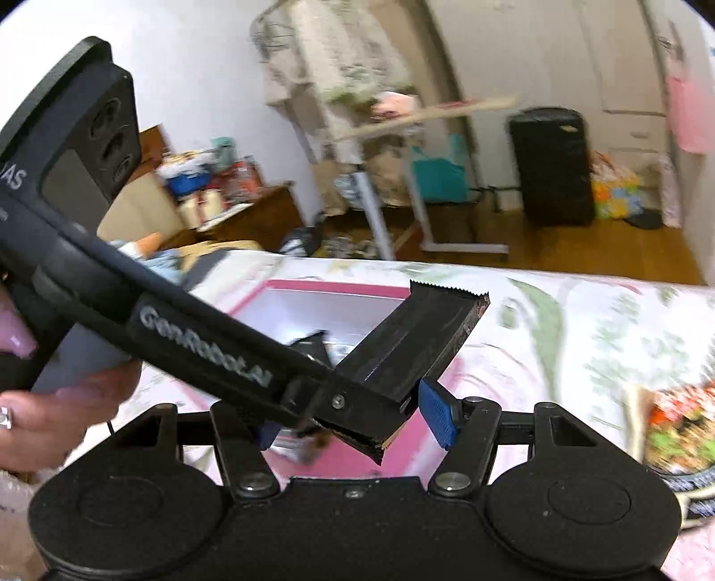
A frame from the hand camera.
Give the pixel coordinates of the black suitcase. (550,165)
